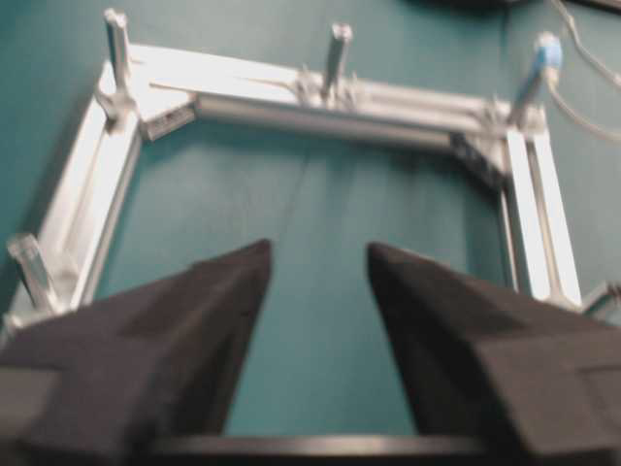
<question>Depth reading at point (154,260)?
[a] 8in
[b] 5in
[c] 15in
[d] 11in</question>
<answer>b</answer>
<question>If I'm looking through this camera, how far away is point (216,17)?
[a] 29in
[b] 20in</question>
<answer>b</answer>
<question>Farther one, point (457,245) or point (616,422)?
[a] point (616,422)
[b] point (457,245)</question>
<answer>b</answer>
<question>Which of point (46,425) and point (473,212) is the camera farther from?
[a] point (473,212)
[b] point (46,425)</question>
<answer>a</answer>
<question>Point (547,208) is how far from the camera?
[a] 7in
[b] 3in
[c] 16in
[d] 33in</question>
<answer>c</answer>
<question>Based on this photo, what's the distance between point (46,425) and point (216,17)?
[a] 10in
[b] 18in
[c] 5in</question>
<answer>b</answer>
